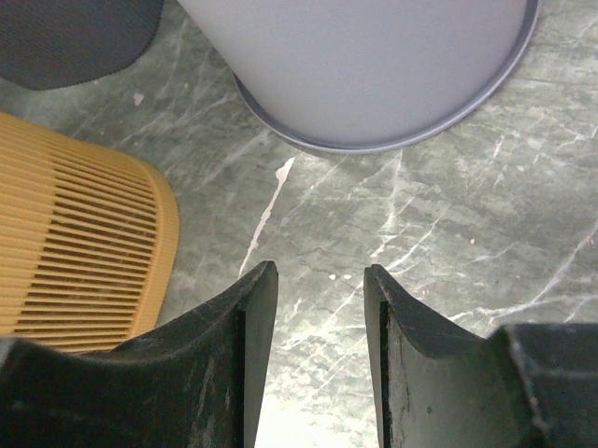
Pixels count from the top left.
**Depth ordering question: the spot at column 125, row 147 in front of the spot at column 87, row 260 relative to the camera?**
no

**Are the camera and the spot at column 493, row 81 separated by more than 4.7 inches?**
yes

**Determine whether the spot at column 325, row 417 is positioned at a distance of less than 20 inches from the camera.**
yes

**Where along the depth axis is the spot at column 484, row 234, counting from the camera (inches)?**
10.0

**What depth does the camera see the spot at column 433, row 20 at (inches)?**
8.1

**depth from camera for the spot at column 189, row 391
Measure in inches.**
2.5

